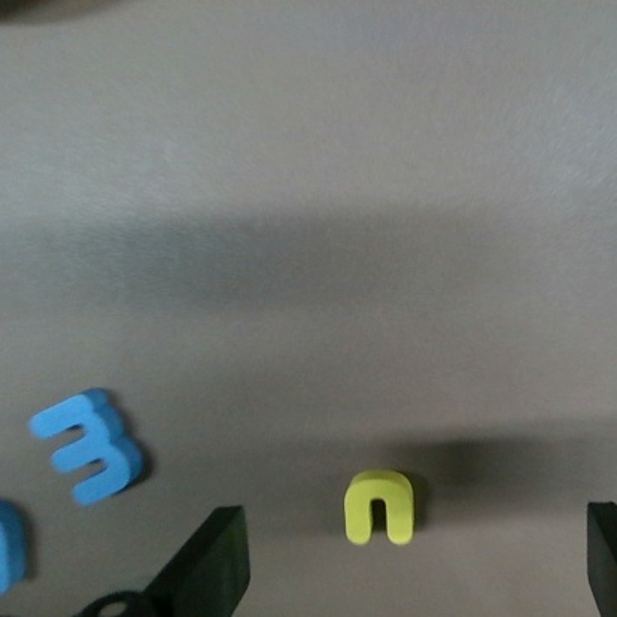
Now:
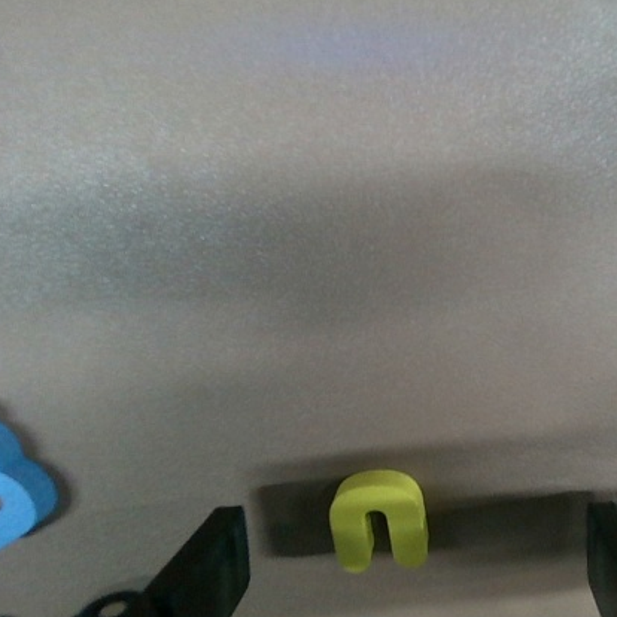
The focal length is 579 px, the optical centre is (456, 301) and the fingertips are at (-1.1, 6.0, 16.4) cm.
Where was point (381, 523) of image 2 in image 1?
[381, 508]
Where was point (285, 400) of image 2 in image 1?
[317, 396]
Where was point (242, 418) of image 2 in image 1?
[289, 413]
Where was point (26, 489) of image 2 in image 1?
[124, 457]
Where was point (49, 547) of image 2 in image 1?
[132, 504]
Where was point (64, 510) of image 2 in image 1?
[147, 476]
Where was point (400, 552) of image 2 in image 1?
[393, 532]
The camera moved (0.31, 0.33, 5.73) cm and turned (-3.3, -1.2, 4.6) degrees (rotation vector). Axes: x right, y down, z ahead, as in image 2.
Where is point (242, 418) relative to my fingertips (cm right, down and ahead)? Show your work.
Same point in image 1: (289, 413)
Lens distortion: small
Corrected for the turn = (289, 413) rotated by (3.3, 1.2, -4.6) degrees = (312, 391)
Disparity in x = 312 - 242 = 70 px
Pixels from centre = 312 - 456 = -144 px
Depth = (focal length · move right - pixels from centre · move ahead) / disparity = (579 · 0.31 - (-144) · 5.73) / 70 = (179.49 - (-825.12)) / 70 = 1004.61 / 70 = 14.4 cm
Right of the camera = (x - centre x) · depth / focal length = (242 - 456) · 14.4 / 579 = -5.3 cm
Down from the camera = (y - centre y) · depth / focal length = (418 - 301) · 14.4 / 579 = 2.9 cm
Offset = (right, down, depth) - fingertips = (-5.3, 2.9, 14.4) - (-1.1, 6.0, 16.4) = (-4.2, -3.1, -2.0) cm
Would the fingertips close on that exact spot? no
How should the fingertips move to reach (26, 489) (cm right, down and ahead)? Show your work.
Same point in image 1: (124, 457)
Lens distortion: small
Corrected for the turn = (124, 457) rotated by (3.3, 1.2, -4.6) degrees = (157, 445)
Disparity in x = 157 - 26 = 131 px
Pixels from centre = 157 - 456 = -299 px
Depth = (focal length · move right - pixels from centre · move ahead) / disparity = (579 · 0.31 - (-299) · 5.73) / 131 = (179.49 - (-1713.27)) / 131 = 1892.76 / 131 = 14.4 cm
Right of the camera ≈ -10.9 cm
Down from the camera ≈ 4.7 cm
Offset = (right, down, depth) - fingertips = (-10.9, 4.7, 14.4) - (-1.1, 6.0, 16.4) = (-9.8, -1.3, -2.0) cm
Would the fingertips close on that exact spot? no
